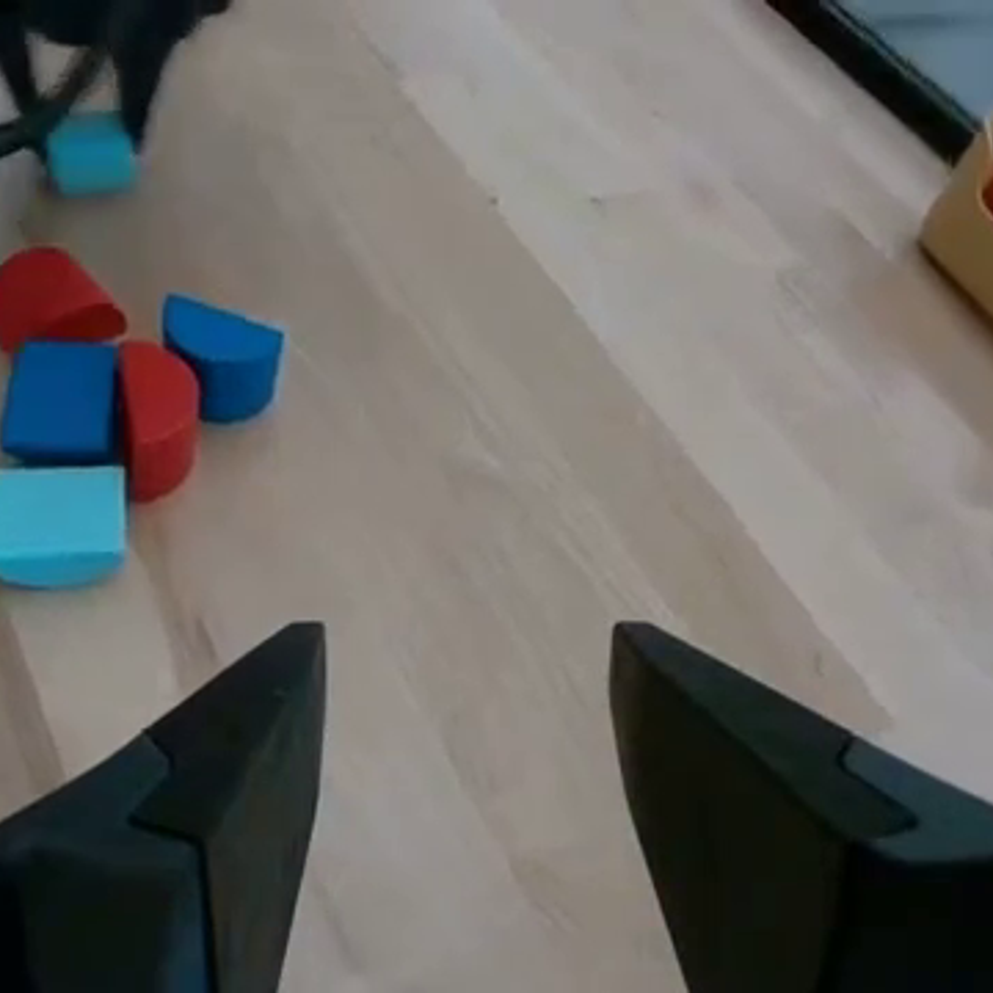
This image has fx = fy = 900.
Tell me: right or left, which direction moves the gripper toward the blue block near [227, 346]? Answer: left
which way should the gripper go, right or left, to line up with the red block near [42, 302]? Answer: left
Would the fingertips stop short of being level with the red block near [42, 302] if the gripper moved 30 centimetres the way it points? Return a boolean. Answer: false
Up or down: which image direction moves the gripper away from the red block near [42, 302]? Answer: down
